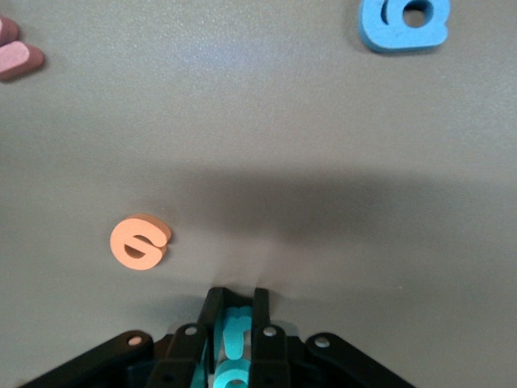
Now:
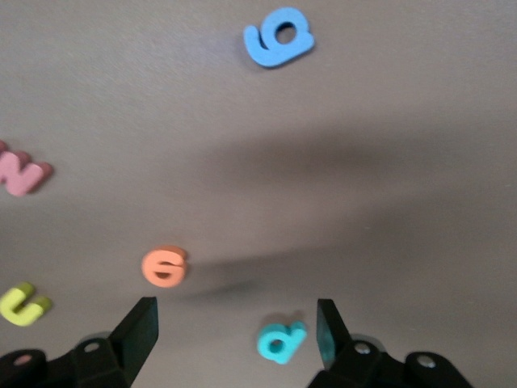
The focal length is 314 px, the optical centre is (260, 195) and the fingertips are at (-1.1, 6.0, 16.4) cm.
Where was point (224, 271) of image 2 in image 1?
[209, 266]
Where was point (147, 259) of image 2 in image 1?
[123, 226]
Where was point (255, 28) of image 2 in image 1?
out of view
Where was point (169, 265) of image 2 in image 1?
[146, 242]
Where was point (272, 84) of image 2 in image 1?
[367, 71]
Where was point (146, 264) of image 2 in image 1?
[119, 233]
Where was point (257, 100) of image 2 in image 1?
[340, 84]
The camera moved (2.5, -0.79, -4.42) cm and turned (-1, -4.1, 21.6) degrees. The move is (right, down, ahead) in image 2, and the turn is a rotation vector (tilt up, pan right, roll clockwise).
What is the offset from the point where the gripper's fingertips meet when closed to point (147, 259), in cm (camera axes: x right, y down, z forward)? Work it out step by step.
In image 1: (123, 226)
Lens distortion: small
With the camera's turn undone = (123, 226) rotated by (1, 4.1, -21.6) degrees = (168, 263)
Shift in x = 168 - 147 = 21 px
Pixels from centre = 168 - 260 = -92 px
Depth = (focal length × move right - pixels from centre × move ahead) / shift = (314 × 2.5 - (-92) × (-4.42)) / 21 = (785 - 406.64) / 21 = 378.36 / 21 = 18.0 cm
Right of the camera = (x - centre x) × depth / focal length = (147 - 260) × 18.0 / 314 = -6.5 cm
Down from the camera = (y - centre y) × depth / focal length = (259 - 195) × 18.0 / 314 = 3.7 cm
Offset = (right, down, depth) - fingertips = (-6.5, 3.7, 18.0) - (-1.1, 6.0, 16.4) = (-5.4, -2.3, 1.6) cm
Between the fingers? no
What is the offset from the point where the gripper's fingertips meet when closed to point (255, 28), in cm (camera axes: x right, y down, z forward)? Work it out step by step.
In image 1: out of view, so can't triangulate
Estimated depth ≈ 15.6 cm
Right of the camera = (x - centre x) × depth / focal length = (255 - 260) × 15.6 / 314 = -0.2 cm
Down from the camera = (y - centre y) × depth / focal length = (28 - 195) × 15.6 / 314 = -8.3 cm
Offset = (right, down, depth) - fingertips = (-0.2, -8.3, 15.6) - (-1.1, 6.0, 16.4) = (0.9, -14.3, -0.8) cm
Between the fingers? no
